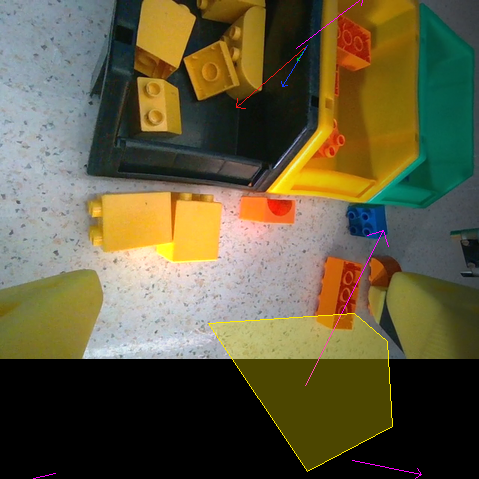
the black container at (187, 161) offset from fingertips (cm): 3.4 left; 0.4 up; 9.1 forward
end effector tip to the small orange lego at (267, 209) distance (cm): 12.5
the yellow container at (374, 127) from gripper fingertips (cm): 23.0
